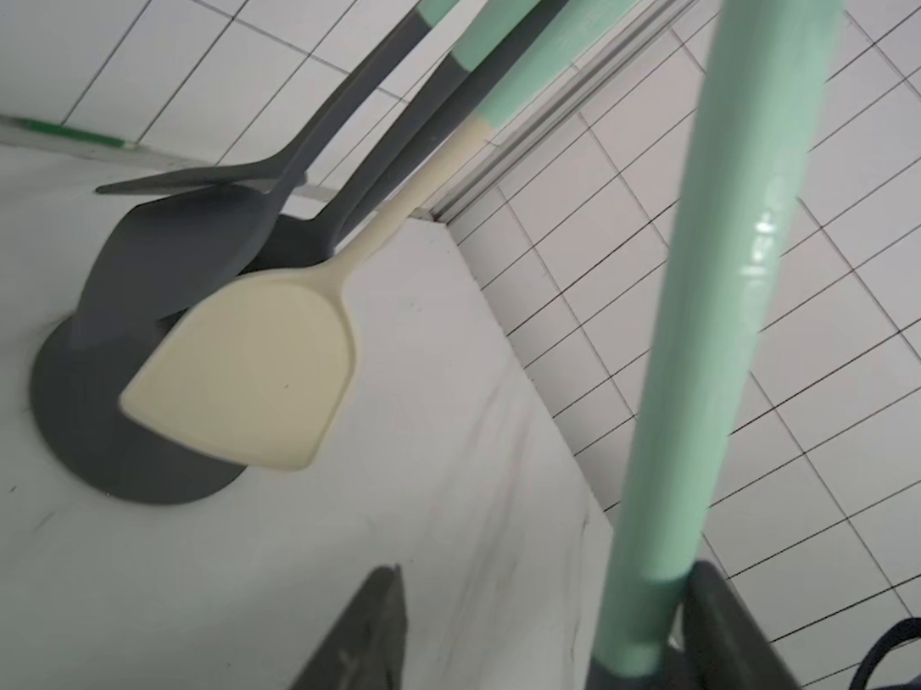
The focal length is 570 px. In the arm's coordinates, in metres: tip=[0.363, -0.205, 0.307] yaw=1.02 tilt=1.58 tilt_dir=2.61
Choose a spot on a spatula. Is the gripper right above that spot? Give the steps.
Spatula: at (242, 382)
Where the gripper would land: below the image
Error right in the image ≈ -0.030 m
Error up in the image ≈ 0.171 m
Image right, in the arm's axes = (cos(yaw), sin(yaw)) = (cos(1.02), sin(1.02)) = (0.523, 0.852)
Image up, in the arm's axes = (-sin(yaw), cos(yaw)) = (-0.852, 0.523)
Move = error right * image right + error up * image up = -0.030 * (0.523, 0.852) + 0.171 * (-0.852, 0.523) = (-0.161, 0.064) m
Target = tip + move = (0.363, -0.205) + (-0.161, 0.064) = (0.202, -0.141) m
Distance to move = sqrt((-0.161)^2 + 0.064^2) = 0.173 m
Lined up (within 0.02 m)? 0.173 >= 0.02, so no
